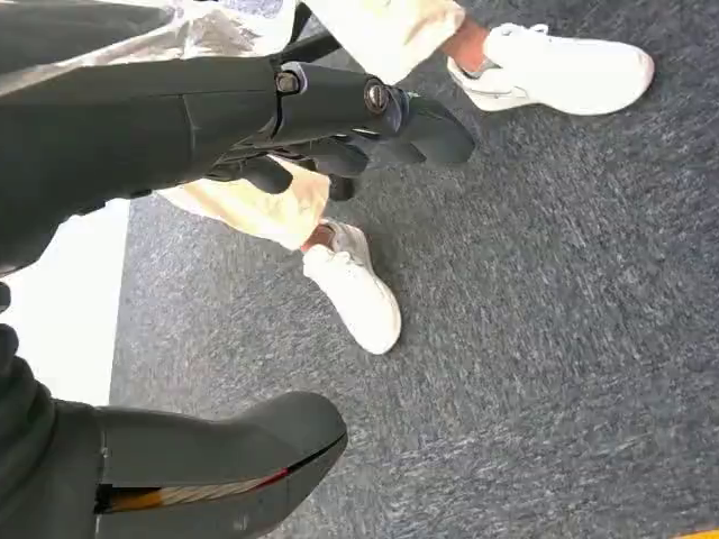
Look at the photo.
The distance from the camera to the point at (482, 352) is 72.2 cm.
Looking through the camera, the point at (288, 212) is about 72.0 cm away.
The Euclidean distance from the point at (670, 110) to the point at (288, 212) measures 52.8 cm.
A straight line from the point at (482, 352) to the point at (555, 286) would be 13.8 cm long.
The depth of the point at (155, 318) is 145.9 cm.
